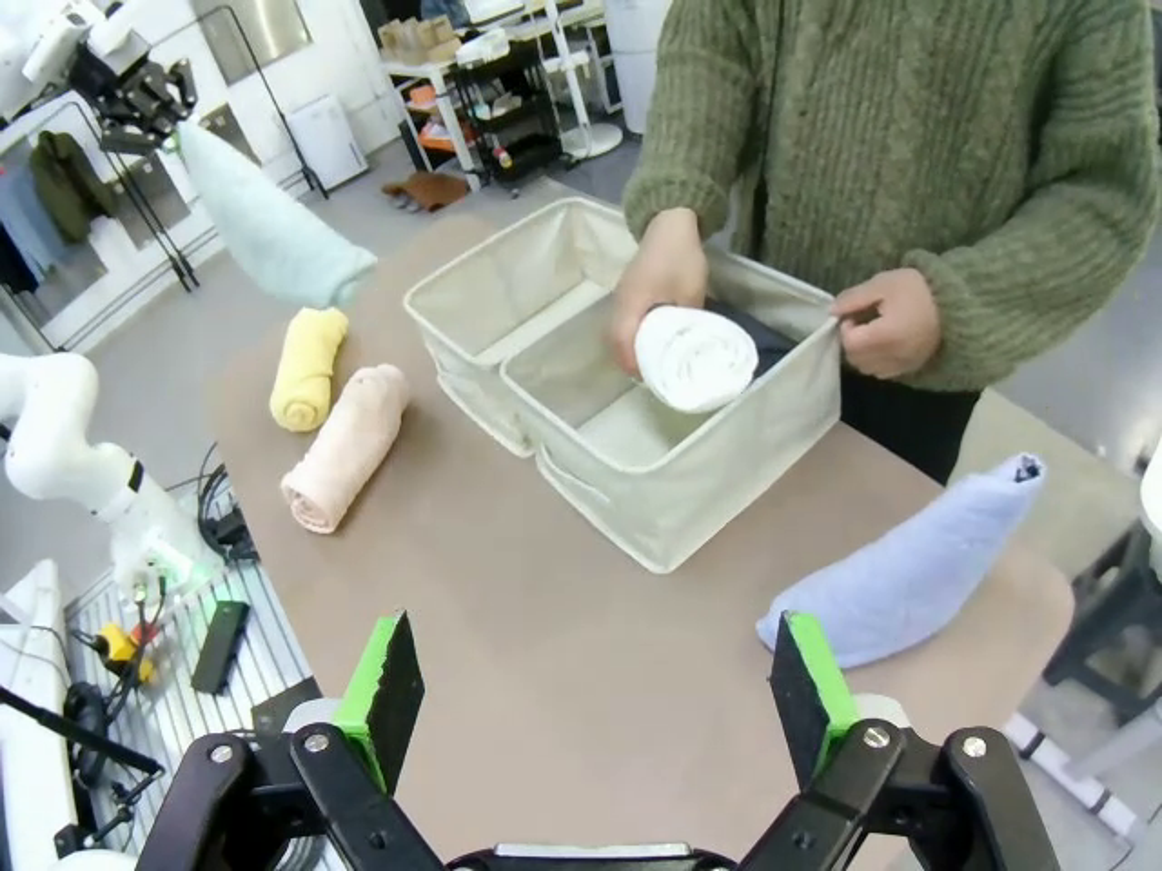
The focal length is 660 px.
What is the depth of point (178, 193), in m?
3.492
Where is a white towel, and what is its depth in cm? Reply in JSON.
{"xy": [696, 354], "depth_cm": 52.6}
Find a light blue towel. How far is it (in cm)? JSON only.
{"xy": [881, 599], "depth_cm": 45.6}
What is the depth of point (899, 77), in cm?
45.0
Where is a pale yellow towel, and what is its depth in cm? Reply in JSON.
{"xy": [300, 398], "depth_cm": 83.5}
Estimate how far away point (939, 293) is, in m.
0.449
